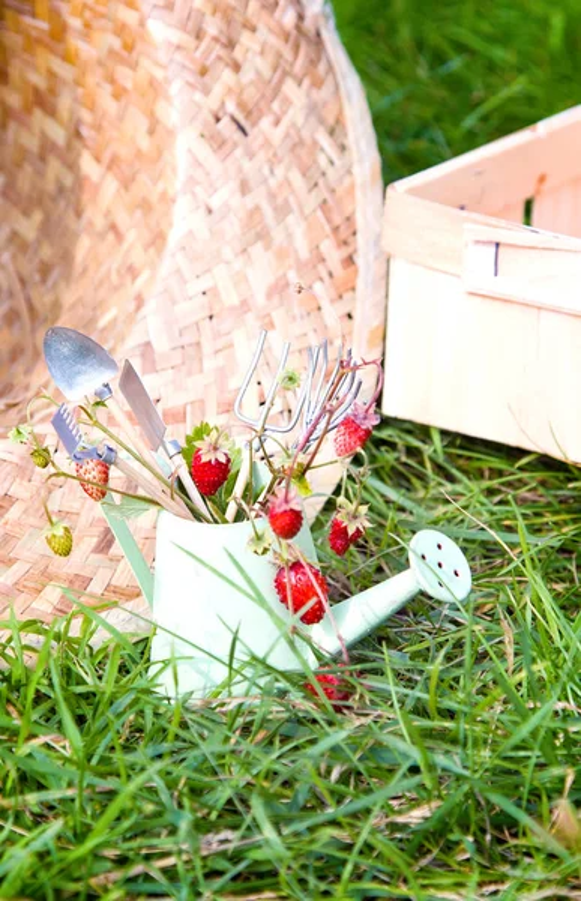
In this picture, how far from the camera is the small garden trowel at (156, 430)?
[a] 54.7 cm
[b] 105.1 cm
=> [a] 54.7 cm
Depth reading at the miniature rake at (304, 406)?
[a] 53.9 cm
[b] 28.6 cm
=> [a] 53.9 cm
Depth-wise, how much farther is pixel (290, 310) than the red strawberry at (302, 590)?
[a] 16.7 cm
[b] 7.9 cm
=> [a] 16.7 cm
